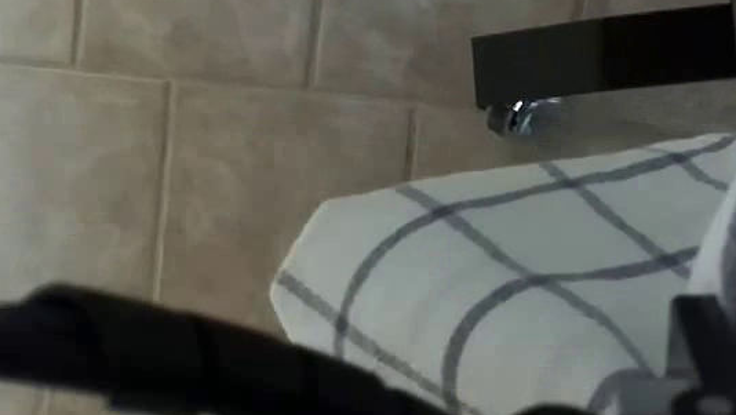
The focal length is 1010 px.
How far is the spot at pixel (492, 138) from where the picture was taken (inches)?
44.6 in

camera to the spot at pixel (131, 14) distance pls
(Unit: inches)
50.8 in

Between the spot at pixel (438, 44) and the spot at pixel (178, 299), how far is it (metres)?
0.442 m

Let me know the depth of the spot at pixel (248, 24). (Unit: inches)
48.7 in

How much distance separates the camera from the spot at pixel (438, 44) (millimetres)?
1155 mm

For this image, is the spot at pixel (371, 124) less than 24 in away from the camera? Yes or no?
No

